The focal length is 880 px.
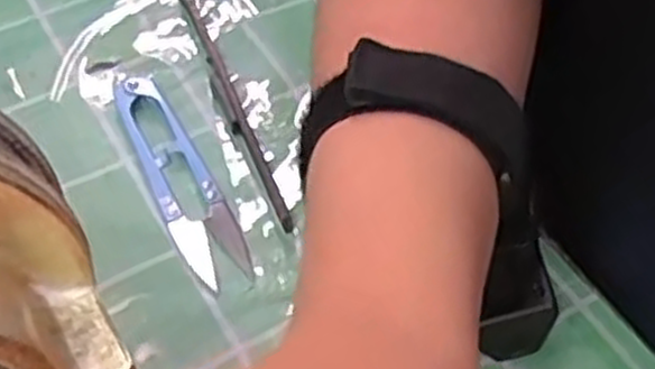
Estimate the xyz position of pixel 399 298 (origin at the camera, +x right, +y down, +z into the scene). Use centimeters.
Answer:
(1.6, 2.5, 19.0)

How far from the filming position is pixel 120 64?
15.08 inches

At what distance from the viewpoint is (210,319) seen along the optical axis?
0.315 meters

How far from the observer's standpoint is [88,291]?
16.6 centimetres

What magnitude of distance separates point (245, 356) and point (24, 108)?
0.145 meters

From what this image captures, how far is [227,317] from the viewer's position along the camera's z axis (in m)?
0.315

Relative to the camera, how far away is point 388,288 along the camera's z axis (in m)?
0.193

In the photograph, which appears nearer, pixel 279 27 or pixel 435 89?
pixel 435 89

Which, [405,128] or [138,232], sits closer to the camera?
[405,128]

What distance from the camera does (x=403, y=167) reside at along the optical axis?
0.223 metres

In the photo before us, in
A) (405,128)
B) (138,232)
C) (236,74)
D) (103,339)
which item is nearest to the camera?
(103,339)

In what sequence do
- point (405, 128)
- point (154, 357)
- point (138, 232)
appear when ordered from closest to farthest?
1. point (405, 128)
2. point (154, 357)
3. point (138, 232)

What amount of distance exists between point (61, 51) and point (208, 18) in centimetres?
6.6

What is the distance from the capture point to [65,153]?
0.355 metres

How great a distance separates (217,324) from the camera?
314 millimetres

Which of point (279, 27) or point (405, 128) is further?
point (279, 27)

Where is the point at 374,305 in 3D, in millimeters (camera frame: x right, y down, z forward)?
(10, 26, 189)

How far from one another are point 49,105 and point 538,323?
0.217 metres

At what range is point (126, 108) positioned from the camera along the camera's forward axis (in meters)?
0.364

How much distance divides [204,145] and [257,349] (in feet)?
0.307

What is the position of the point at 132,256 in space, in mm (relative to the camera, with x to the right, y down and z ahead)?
(-72, 27, 330)

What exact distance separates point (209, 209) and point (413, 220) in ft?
0.470

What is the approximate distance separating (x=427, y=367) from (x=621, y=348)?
6.43 inches
